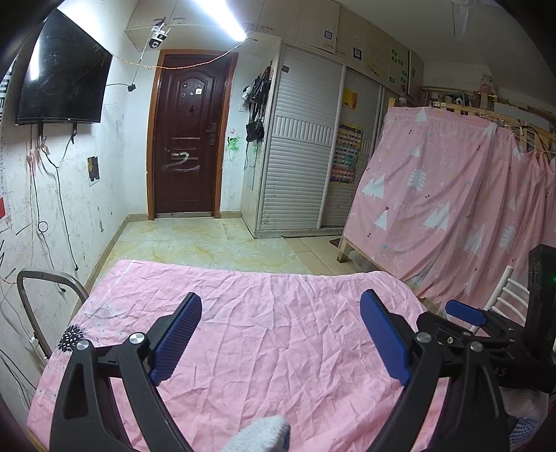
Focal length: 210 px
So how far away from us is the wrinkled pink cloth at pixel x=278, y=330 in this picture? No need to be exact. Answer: 1 foot
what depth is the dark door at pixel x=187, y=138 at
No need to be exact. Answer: 7 feet
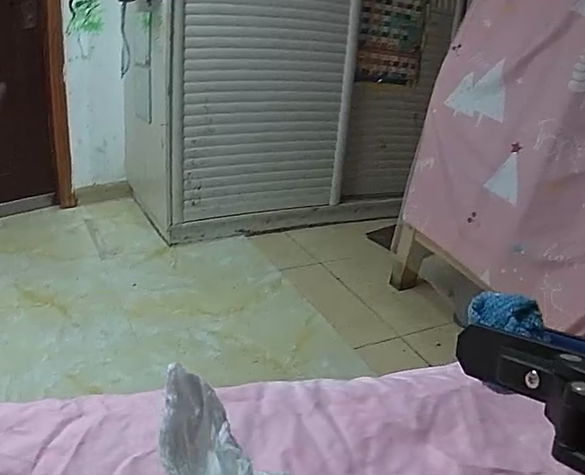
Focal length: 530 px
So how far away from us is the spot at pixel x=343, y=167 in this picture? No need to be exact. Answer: 8 feet
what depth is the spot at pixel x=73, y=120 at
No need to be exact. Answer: 7 feet
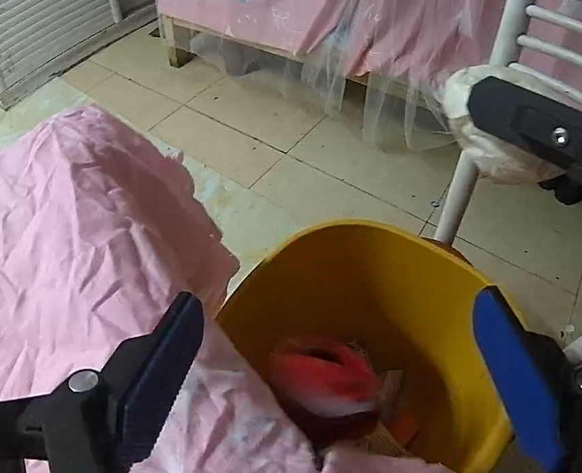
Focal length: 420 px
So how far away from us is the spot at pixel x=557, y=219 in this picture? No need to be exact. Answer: 4 feet
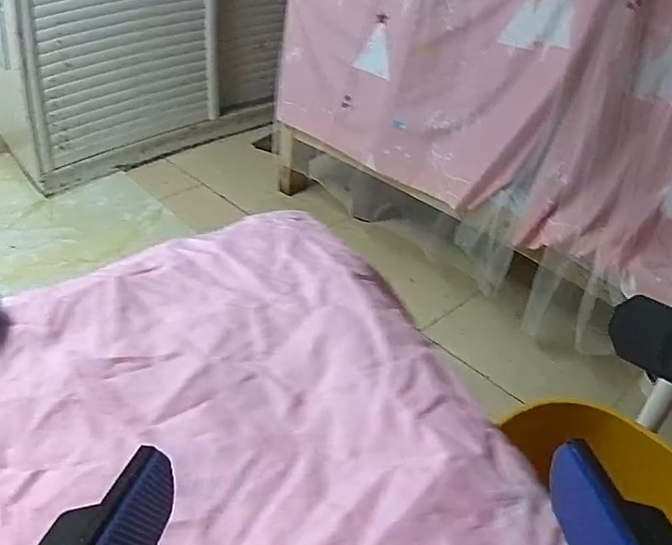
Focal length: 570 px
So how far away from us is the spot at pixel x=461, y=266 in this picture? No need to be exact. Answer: 5 feet
